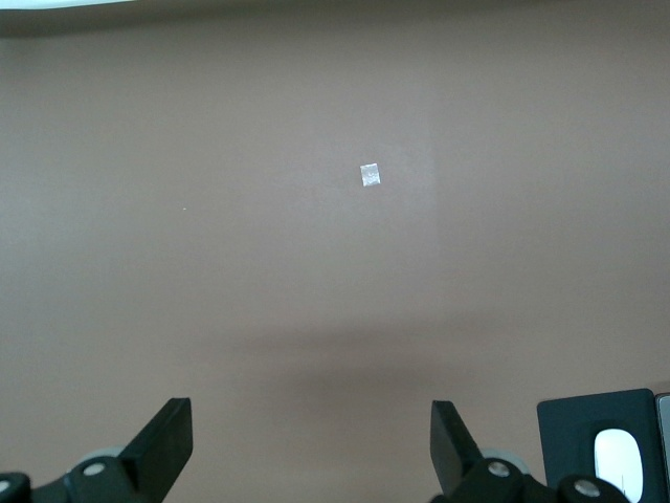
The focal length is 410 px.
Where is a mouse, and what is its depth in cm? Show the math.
Position in the image: (617, 467)
Edge pixels: (594, 467), (641, 464)
Size in the image = √((641 − 594)² + (467 − 464)²) = 47 px
Real size ≈ 6.3 cm
Distance from the camera = focal length × real size ÷ size in the image = 410 × 6.3 ÷ 47 = 55.0 cm
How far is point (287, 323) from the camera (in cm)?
59.9
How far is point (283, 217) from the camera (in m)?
0.593
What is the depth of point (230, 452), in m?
0.611
